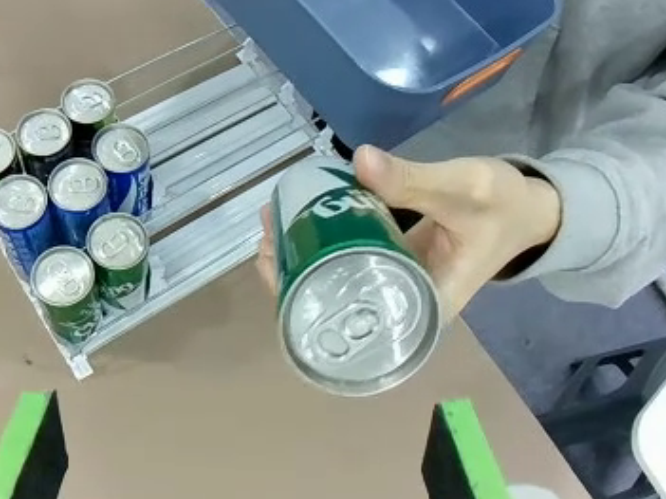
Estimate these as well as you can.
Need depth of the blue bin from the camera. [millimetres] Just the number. 572
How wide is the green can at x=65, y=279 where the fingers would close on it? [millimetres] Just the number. 47
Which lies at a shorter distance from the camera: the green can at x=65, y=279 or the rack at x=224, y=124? green can
